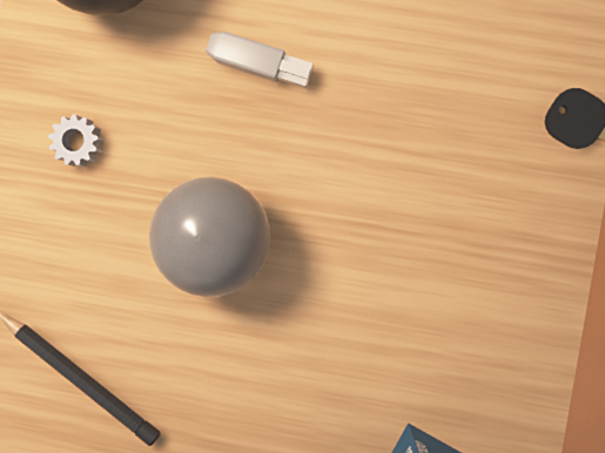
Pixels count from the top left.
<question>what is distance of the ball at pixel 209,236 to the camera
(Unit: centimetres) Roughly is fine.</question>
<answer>Somewhere near 29 centimetres.</answer>
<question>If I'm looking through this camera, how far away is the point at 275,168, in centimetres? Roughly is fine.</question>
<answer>35 centimetres or so.</answer>
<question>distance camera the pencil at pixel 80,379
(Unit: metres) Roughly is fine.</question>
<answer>Roughly 0.35 metres.</answer>
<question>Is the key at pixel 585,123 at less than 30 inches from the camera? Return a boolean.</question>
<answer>True</answer>
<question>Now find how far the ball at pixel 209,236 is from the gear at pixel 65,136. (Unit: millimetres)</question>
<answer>Around 110 millimetres, point to point.</answer>
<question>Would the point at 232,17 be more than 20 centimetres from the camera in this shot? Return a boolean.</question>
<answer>True</answer>
